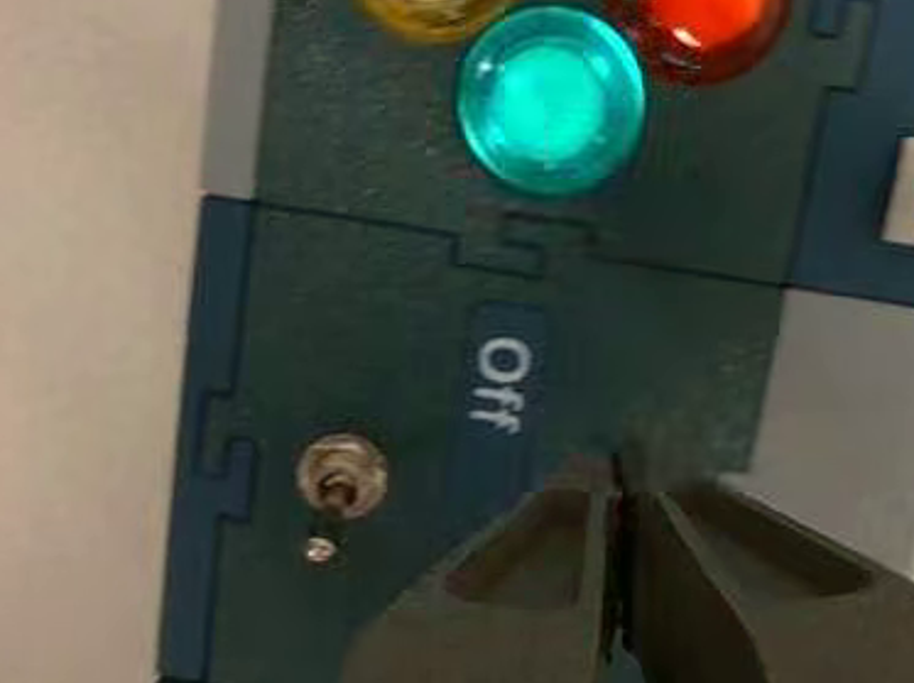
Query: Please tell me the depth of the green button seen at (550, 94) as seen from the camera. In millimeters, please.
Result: It's 180 millimeters away.
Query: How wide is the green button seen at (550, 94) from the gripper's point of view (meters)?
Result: 0.033 meters wide.
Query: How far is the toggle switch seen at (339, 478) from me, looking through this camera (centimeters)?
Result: 20.0 centimeters or so.
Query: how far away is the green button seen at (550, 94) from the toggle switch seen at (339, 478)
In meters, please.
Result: It comes to 0.083 meters.
